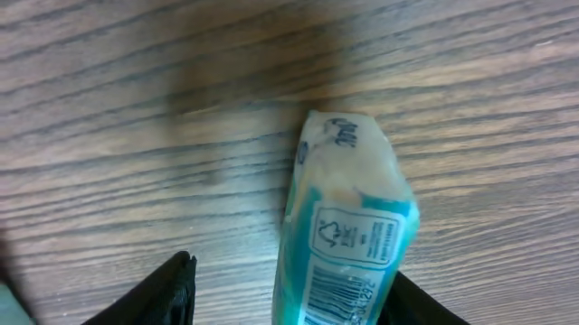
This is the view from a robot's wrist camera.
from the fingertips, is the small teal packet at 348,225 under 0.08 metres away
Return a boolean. True
